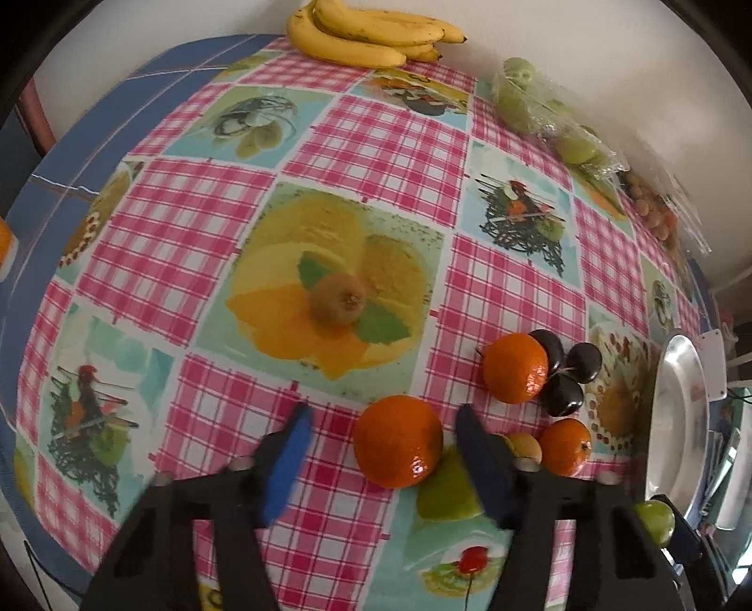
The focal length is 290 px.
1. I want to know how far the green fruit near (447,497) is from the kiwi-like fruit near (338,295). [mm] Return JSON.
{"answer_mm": 99}
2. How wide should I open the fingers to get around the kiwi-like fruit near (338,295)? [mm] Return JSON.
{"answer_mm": 26}
